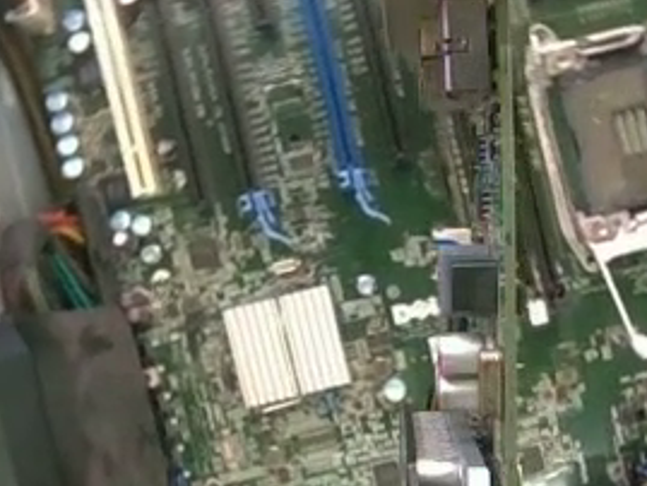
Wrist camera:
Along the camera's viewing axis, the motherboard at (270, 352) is 384 mm out.
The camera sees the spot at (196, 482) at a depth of 394 mm.
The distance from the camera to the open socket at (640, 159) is 378 mm.
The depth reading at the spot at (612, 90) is 380 mm.
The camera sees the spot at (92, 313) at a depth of 343 mm.
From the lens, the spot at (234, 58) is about 395 mm away.
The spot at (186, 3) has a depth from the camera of 398 mm.
